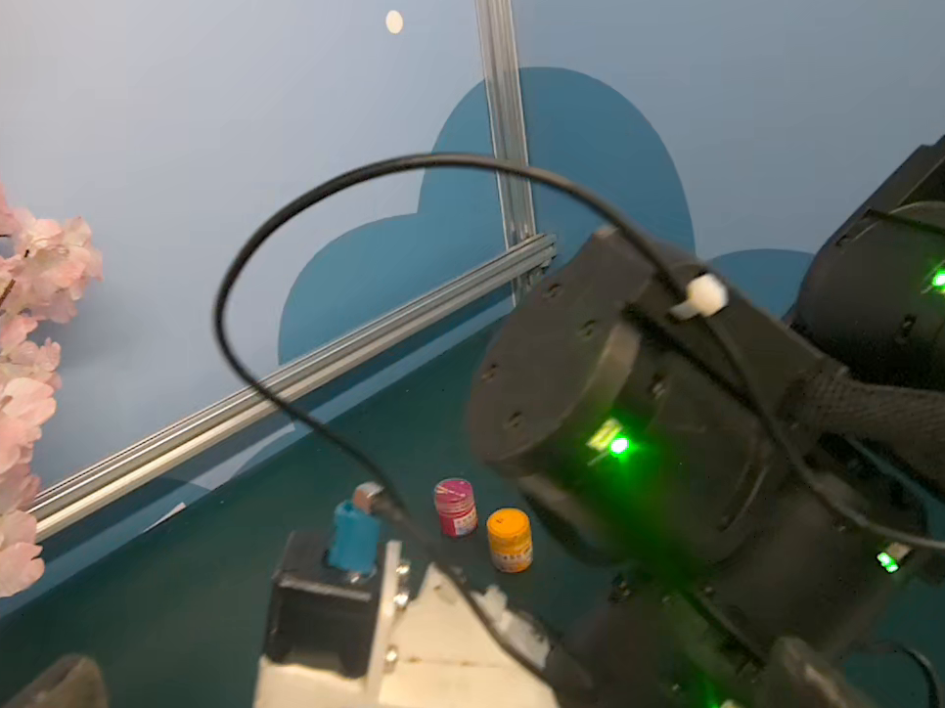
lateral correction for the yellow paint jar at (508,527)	Right 0.061 m
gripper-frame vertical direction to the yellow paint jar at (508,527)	Down
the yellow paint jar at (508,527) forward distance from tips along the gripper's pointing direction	0.299 m
